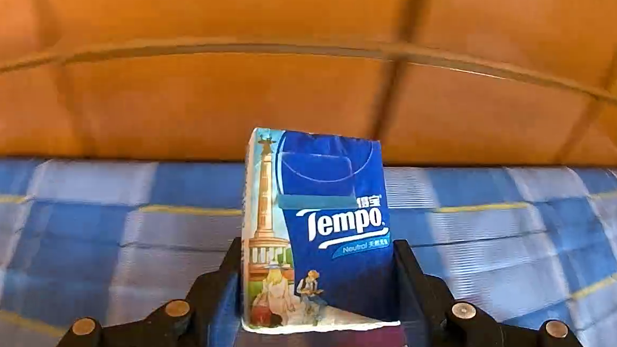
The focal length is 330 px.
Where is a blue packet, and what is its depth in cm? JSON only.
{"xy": [317, 243], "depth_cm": 10.1}
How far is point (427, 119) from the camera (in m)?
0.407
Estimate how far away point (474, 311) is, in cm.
7.2
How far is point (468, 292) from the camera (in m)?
0.305
